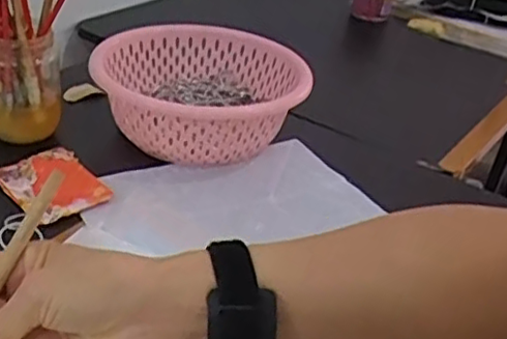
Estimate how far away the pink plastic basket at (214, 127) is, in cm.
72.3
